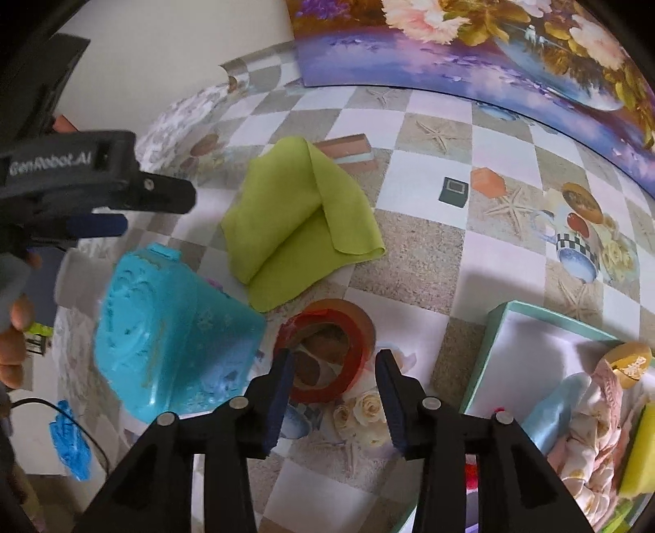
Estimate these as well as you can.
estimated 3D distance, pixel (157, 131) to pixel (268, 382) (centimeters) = 58
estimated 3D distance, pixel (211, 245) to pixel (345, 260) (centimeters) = 12
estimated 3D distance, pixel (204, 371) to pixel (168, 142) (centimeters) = 42
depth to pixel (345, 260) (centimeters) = 16
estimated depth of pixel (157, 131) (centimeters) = 36
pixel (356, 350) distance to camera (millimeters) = 135
